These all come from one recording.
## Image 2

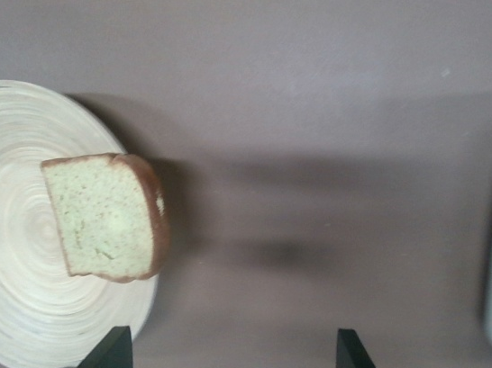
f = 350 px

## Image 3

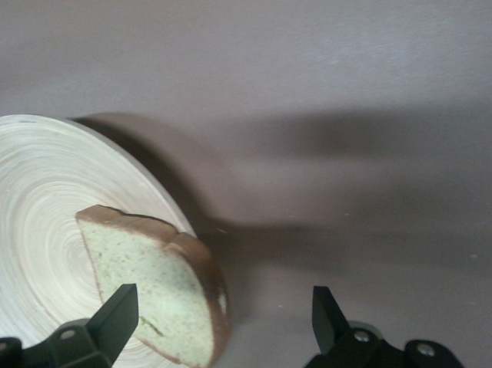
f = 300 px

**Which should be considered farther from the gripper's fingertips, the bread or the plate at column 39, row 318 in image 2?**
the plate

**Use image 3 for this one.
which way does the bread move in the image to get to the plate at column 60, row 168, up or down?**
up

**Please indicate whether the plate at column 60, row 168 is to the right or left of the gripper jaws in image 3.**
left

